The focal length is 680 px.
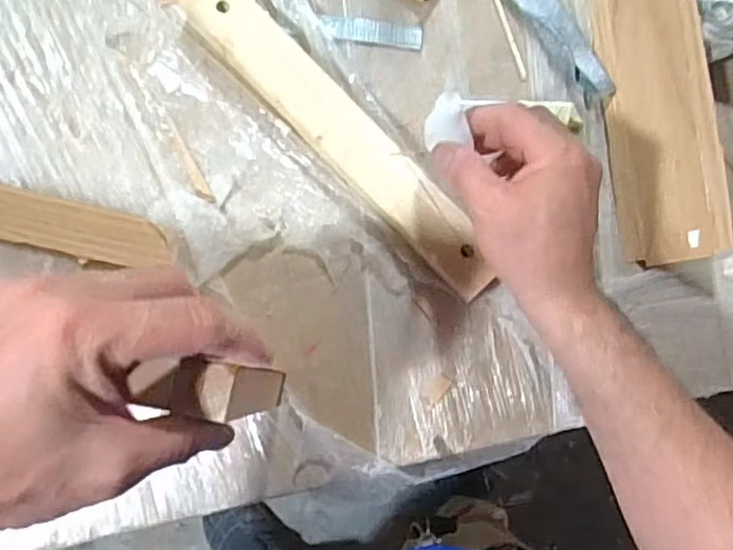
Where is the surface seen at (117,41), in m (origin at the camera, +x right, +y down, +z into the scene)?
(-0.175, -0.166, 0.517)

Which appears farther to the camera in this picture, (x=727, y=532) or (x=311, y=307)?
(x=311, y=307)

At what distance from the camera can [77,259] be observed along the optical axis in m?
0.492

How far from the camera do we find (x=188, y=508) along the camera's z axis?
47.1 cm

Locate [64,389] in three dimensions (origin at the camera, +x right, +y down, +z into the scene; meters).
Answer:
(-0.107, 0.041, 0.257)

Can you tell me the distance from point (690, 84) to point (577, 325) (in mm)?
238

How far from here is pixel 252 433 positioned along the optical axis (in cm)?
47.8

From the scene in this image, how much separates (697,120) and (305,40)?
29.5 centimetres

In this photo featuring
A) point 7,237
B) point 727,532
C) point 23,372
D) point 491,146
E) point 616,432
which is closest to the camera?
point 23,372

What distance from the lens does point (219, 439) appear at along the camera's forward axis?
0.329 m

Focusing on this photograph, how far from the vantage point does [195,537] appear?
1.224m

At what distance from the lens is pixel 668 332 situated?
1.585 feet

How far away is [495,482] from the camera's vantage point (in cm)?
122.1

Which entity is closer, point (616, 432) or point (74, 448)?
point (74, 448)

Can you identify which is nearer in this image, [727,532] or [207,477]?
[727,532]

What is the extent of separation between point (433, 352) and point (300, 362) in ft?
0.311

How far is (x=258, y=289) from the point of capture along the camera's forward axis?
1.615 feet

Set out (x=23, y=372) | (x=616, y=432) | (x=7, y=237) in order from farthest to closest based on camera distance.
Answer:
(x=7, y=237) → (x=616, y=432) → (x=23, y=372)

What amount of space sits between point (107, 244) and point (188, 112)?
0.359 ft

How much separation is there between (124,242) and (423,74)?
24.8cm

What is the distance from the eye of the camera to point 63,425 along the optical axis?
25.9 cm

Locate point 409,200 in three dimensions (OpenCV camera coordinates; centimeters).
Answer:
(3.1, -5.2, 47.5)

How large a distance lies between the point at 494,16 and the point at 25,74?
343mm
